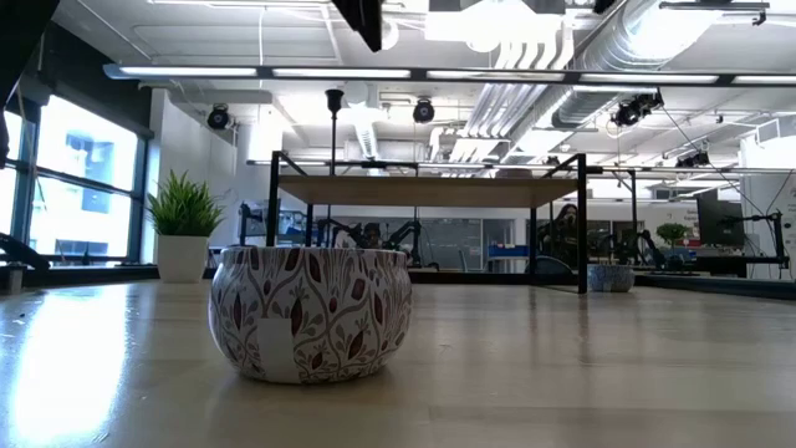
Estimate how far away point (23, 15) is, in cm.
38.0
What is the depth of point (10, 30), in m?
0.375
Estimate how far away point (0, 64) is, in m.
0.378
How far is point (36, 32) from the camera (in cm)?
39.7
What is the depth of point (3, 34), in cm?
37.0
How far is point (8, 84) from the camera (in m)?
0.390
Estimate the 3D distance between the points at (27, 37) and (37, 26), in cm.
1.5
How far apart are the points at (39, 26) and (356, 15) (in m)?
0.315
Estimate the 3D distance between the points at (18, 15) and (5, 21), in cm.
1.3
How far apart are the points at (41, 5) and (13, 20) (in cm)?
3.1
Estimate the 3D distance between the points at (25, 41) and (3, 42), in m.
0.020
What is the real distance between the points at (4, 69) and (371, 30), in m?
0.351
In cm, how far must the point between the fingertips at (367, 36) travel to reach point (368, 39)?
3.1
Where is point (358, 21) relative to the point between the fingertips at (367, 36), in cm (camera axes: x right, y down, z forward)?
-0.5, 0.2, -3.3
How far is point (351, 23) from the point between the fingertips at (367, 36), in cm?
3.4
